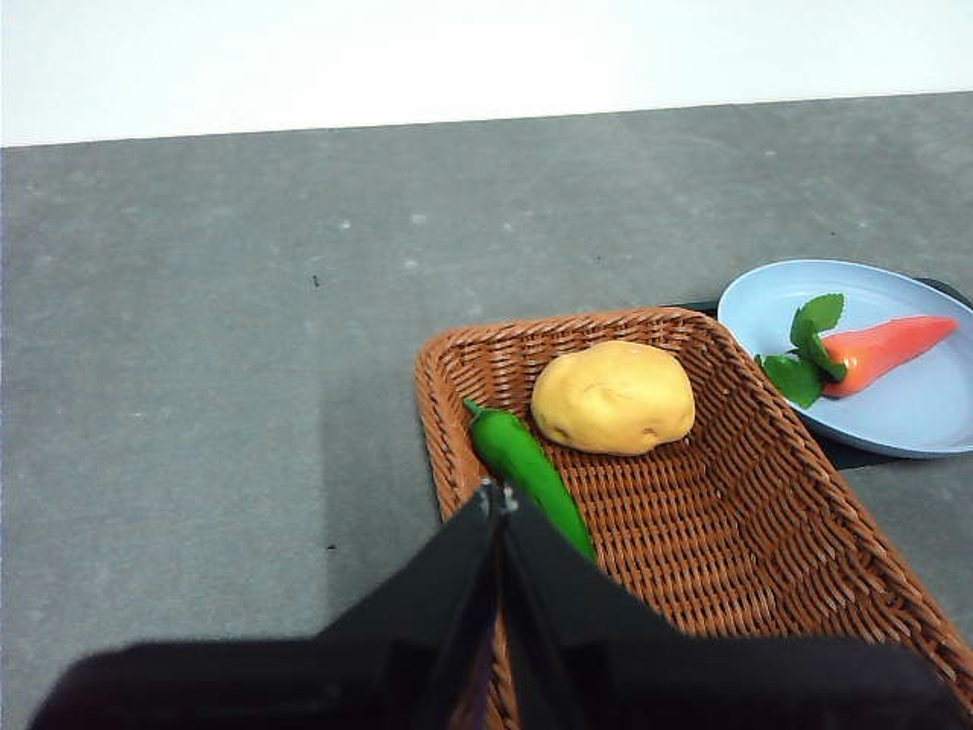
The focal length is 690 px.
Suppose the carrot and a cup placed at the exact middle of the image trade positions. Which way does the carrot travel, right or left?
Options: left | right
left

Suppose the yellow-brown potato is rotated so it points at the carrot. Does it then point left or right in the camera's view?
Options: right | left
right

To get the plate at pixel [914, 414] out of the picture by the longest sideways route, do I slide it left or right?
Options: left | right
left

